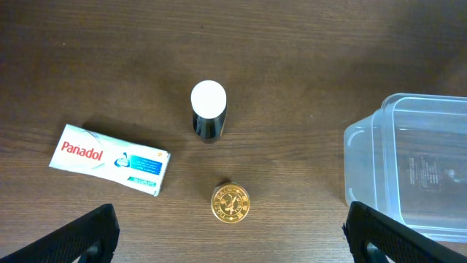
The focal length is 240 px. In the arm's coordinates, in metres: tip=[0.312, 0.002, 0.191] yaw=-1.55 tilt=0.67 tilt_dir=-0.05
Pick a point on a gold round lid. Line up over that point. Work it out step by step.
Gold round lid: pixel (230, 198)
Spot straight below the gripper: (224, 196)
Error right in the image ≈ 0.007 m
Error up in the image ≈ -0.002 m
Image right, in the arm's axes = (cos(yaw), sin(yaw)) = (cos(-1.55), sin(-1.55)) = (0.021, -1.000)
Image up, in the arm's axes = (-sin(yaw), cos(yaw)) = (1.000, 0.021)
Move = error right × image right + error up × image up = 0.007 × (0.021, -1.000) + (-0.002) × (1.000, 0.021) = (-0.002, -0.007) m
Goal = tip + move = (0.312, 0.002) + (-0.002, -0.007) = (0.310, -0.005) m
Length of the move = √((-0.002)² + (-0.007)²) = 0.007 m
Lined up to begin with (within 0.02 m)? 0.007 < 0.02, so yes
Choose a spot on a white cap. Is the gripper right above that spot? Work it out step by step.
White cap: pixel (208, 92)
Spot straight below the gripper: (224, 196)
Error right in the image ≈ -0.016 m
Error up in the image ≈ 0.087 m
Image right, in the arm's axes = (cos(yaw), sin(yaw)) = (cos(-1.55), sin(-1.55)) = (0.021, -1.000)
Image up, in the arm's axes = (-sin(yaw), cos(yaw)) = (1.000, 0.021)
Move = error right × image right + error up × image up = -0.016 × (0.021, -1.000) + 0.087 × (1.000, 0.021) = (0.087, 0.018) m
Goal = tip + move = (0.312, 0.002) + (0.087, 0.018) = (0.399, 0.020) m
Length of the move = √(0.087² + 0.018²) = 0.089 m
Lined up (within 0.02 m)? 0.089 ≥ 0.02, so no
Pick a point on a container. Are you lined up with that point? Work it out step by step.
Container: pixel (406, 142)
Spot straight below the gripper: (224, 196)
Error right in the image ≈ 0.250 m
Error up in the image ≈ 0.069 m
Image right, in the arm's axes = (cos(yaw), sin(yaw)) = (cos(-1.55), sin(-1.55)) = (0.021, -1.000)
Image up, in the arm's axes = (-sin(yaw), cos(yaw)) = (1.000, 0.021)
Move = error right × image right + error up × image up = 0.250 × (0.021, -1.000) + 0.069 × (1.000, 0.021) = (0.074, -0.249) m
Goal = tip + move = (0.312, 0.002) + (0.074, -0.249) = (0.386, -0.247) m
Length of the move = √(0.074² + (-0.249)²) = 0.260 m
Lined up (within 0.02 m)? 0.260 ≥ 0.02, so no
